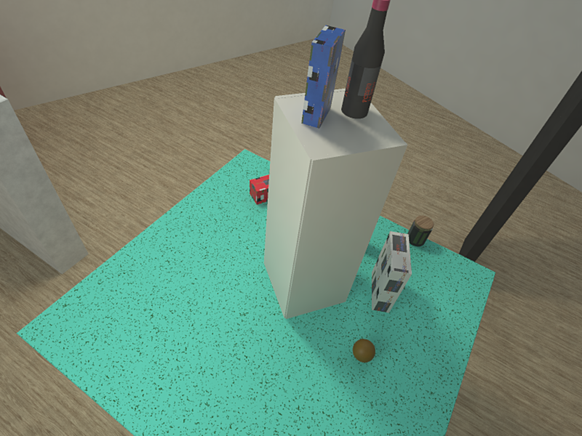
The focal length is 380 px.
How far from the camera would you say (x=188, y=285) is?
124.6 centimetres

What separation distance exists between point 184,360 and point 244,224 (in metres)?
0.537

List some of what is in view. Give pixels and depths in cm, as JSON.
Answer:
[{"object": "jar", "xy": [420, 230], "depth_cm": 137.8}, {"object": "ball", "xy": [364, 350], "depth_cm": 108.6}, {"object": "box", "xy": [391, 272], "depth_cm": 108.0}]

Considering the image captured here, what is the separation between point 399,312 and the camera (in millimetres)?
1250

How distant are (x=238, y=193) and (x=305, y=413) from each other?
0.856 m

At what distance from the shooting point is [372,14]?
2.251 feet

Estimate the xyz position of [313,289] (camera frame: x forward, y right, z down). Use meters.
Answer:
(1.113, 0.067, 0.210)

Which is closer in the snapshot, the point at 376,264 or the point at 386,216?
the point at 376,264

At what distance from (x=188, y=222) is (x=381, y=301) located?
2.456ft

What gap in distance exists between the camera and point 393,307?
1261mm

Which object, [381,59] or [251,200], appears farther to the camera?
[251,200]

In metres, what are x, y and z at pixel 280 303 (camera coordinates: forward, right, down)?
(1.209, -0.034, 0.273)

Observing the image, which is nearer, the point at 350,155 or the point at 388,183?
the point at 350,155

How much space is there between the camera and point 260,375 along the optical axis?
1076mm

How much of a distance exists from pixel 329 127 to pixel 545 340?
2270 mm

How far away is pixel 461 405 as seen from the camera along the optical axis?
1982mm

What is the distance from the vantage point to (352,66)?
0.756 m

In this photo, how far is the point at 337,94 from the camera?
0.883m
